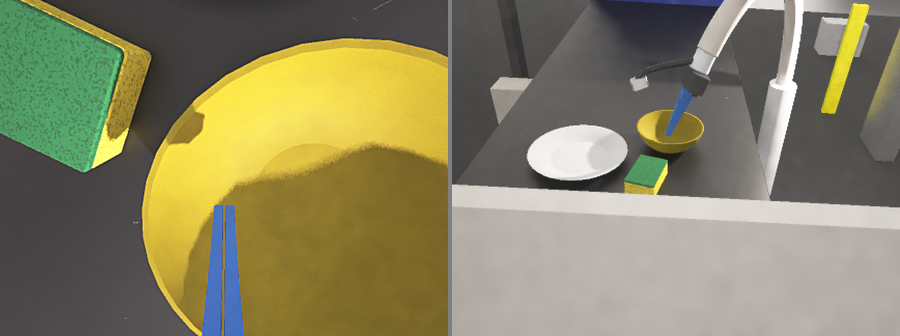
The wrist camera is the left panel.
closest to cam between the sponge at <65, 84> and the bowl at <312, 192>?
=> the sponge
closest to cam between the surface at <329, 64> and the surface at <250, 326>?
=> the surface at <329, 64>
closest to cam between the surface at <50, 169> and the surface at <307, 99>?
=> the surface at <307, 99>
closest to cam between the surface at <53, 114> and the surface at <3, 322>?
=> the surface at <53, 114>
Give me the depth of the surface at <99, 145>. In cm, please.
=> 15.6 cm
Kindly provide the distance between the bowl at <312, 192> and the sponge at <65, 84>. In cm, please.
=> 14.4 cm
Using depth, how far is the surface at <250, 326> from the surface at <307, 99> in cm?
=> 13.1 cm
